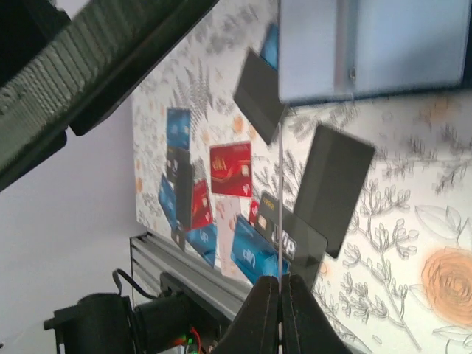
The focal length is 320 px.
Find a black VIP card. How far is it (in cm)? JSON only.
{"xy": [178, 156], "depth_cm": 44.3}
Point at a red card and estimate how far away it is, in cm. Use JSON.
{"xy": [229, 156], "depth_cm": 33.1}
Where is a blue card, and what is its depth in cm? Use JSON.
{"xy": [254, 252], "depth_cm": 30.3}
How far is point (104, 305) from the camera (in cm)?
34.7
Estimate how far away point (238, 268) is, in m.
0.328
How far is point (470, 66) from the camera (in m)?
0.144
